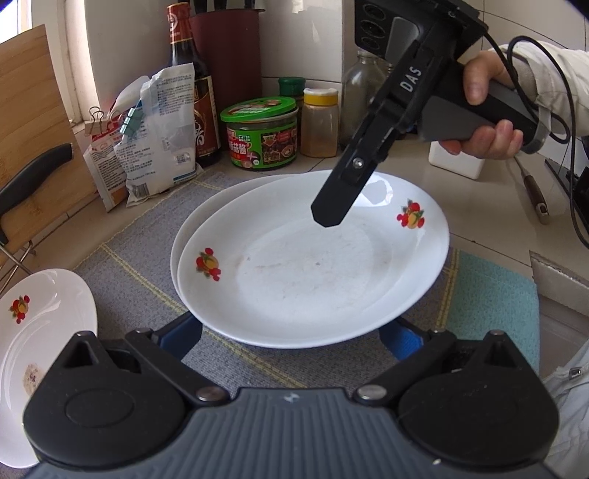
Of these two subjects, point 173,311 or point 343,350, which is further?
point 173,311

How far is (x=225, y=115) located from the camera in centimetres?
32.0

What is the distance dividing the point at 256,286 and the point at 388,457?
144 millimetres

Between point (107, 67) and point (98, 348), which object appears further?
point (107, 67)

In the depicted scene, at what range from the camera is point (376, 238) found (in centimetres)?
18.9

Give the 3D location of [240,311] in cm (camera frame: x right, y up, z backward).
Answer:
(-3.0, -3.7, -15.5)

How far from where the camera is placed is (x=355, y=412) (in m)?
0.055

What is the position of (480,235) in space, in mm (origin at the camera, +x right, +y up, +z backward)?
(211, 13, -253)

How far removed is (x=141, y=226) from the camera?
0.272 meters

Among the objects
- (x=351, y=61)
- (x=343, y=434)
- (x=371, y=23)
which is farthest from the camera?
(x=351, y=61)

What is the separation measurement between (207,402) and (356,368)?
0.125 m

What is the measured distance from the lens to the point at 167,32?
1.003 ft

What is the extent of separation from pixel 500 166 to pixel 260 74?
475mm

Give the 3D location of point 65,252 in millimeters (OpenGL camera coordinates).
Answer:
(-272, -6, -247)

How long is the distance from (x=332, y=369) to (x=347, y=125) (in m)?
0.333

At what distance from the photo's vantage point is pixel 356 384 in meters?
0.151

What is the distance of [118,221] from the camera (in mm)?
287

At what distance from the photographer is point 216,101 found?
347 mm

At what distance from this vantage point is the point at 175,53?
0.267 m

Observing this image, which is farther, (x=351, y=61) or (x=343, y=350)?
(x=351, y=61)

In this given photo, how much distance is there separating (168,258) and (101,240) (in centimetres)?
11.0

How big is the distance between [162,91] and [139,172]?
0.105 metres

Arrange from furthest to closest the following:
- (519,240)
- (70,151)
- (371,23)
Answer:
1. (519,240)
2. (70,151)
3. (371,23)
